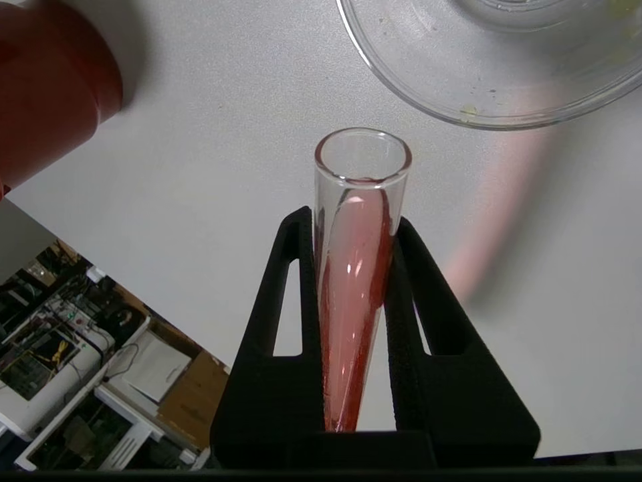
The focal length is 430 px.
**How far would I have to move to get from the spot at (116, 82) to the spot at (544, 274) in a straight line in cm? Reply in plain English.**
Somewhere around 25.0 cm.

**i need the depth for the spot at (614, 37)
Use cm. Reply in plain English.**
Roughly 12.5 cm.

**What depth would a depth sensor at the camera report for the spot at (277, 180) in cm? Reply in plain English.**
Around 24.5 cm.

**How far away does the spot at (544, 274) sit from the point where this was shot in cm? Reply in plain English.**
The depth is 20.2 cm.

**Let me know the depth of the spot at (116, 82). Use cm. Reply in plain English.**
It's roughly 24.4 cm from the lens.

